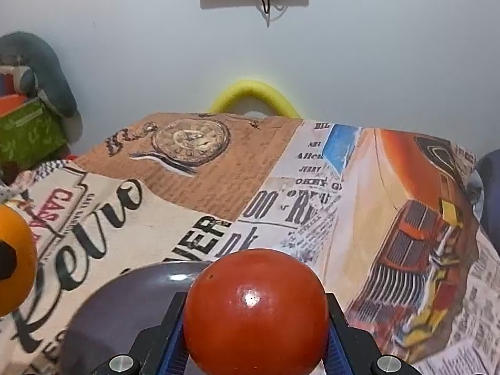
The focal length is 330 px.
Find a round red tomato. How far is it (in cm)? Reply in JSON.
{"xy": [256, 317], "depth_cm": 9.0}
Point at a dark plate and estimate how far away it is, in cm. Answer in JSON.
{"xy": [135, 296], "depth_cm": 28.6}
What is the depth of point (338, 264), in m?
0.315
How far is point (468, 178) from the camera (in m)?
0.516
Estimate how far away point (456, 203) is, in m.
0.383
